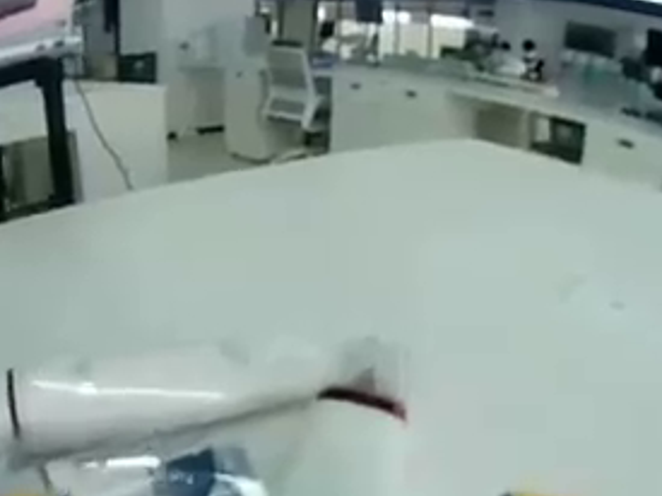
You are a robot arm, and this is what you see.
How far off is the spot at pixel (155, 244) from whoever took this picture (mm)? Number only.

409

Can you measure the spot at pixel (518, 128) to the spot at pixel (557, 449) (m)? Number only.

2.903

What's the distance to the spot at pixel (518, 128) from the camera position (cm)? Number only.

281.6

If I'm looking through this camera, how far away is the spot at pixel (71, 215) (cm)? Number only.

46.8

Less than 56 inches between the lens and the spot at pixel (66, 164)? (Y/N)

Y.

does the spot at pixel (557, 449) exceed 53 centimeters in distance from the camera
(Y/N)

N.

